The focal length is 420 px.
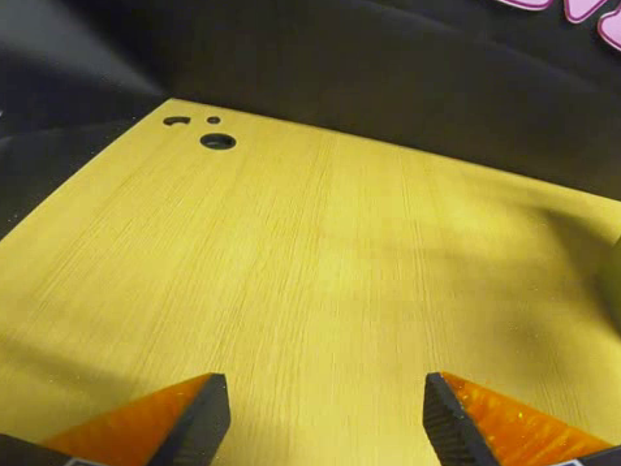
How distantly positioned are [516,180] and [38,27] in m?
0.888

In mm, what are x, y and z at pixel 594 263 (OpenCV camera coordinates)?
(421, 61, 518)

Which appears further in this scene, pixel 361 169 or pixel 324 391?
pixel 361 169

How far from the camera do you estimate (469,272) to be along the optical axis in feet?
1.518

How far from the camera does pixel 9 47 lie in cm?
46.9

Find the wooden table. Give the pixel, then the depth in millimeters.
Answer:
[293, 264], 423 millimeters

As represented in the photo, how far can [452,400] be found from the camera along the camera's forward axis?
126 millimetres

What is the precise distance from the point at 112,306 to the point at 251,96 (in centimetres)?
45.9

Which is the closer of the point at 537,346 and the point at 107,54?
the point at 537,346

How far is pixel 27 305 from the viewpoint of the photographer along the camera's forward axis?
299 mm

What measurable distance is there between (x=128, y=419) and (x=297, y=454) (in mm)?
187

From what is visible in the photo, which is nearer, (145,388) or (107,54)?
(145,388)

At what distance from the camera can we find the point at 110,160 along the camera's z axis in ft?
1.692

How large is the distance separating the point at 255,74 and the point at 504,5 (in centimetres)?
39.7

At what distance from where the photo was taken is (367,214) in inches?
20.70

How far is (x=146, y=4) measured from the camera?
0.506 meters

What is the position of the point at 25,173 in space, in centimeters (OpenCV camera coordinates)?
(-49.1, -10.4, 59.0)

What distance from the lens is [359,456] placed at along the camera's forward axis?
26.0cm
